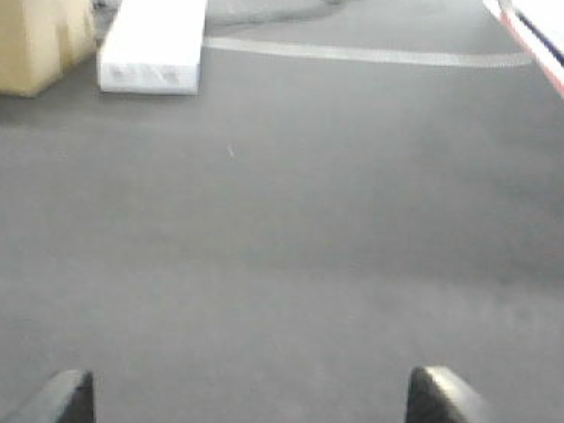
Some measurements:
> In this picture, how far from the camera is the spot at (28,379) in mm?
512 mm.
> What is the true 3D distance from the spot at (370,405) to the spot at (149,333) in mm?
175 mm.
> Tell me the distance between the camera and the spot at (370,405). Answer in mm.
512 mm.
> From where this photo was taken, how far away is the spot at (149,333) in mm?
569 mm.
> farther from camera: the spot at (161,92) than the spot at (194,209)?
Yes.
